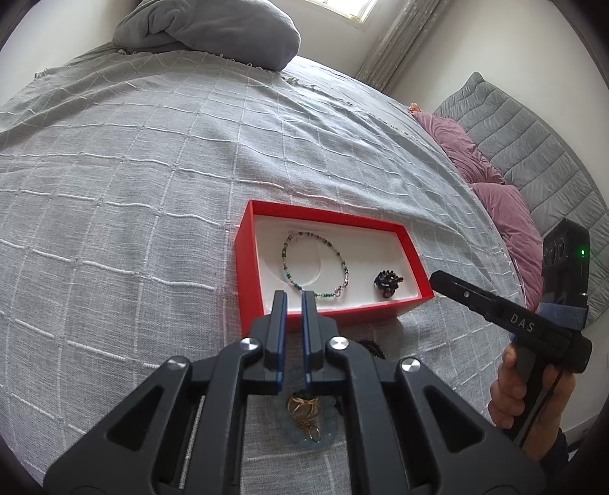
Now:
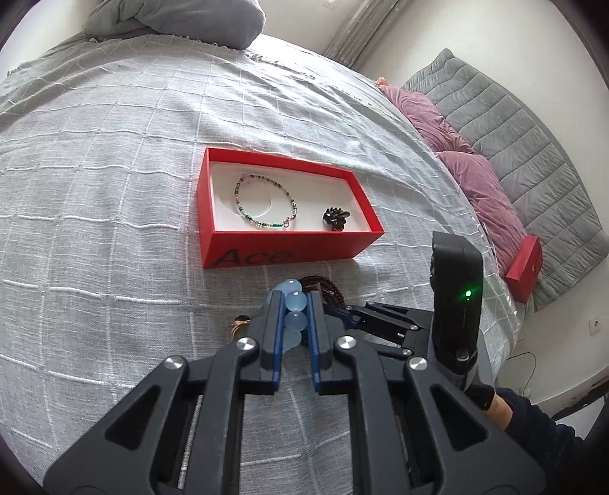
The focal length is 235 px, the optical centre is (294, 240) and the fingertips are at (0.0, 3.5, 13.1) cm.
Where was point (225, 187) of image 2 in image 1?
[271, 247]
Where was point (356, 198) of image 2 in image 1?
[406, 254]
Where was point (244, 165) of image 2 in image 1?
[292, 220]
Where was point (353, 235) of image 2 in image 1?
[406, 304]
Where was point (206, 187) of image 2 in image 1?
[250, 246]
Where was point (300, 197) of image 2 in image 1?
[351, 258]
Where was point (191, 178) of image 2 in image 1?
[228, 225]
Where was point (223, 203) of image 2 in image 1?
[269, 268]
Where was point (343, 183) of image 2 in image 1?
[393, 237]
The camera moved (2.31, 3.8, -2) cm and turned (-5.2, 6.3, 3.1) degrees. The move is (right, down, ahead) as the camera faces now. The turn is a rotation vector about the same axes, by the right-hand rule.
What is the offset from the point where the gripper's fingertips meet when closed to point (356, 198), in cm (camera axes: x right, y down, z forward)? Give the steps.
Match in image 1: (406, 254)
Lens distortion: too large to triangulate
Depth by eye ~ 27.1 cm
Right of the camera ~ 7.4 cm
Down from the camera ~ -5.0 cm
Offset = (right, down, depth) - fingertips = (7.4, -5.0, 27.1) - (0.0, 3.5, 13.1) = (7.4, -8.5, 14.0) cm
Is that point where the fingertips would close? no
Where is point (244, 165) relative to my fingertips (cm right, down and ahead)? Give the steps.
Match in image 1: (292, 220)
Lens distortion: too large to triangulate
Depth by eye ~ 21.5 cm
Right of the camera ~ -4.8 cm
Down from the camera ~ -7.2 cm
Offset = (right, down, depth) - fingertips = (-4.8, -7.2, 21.5) - (0.0, 3.5, 13.1) = (-4.8, -10.7, 8.4) cm
Is that point where the fingertips would close? no
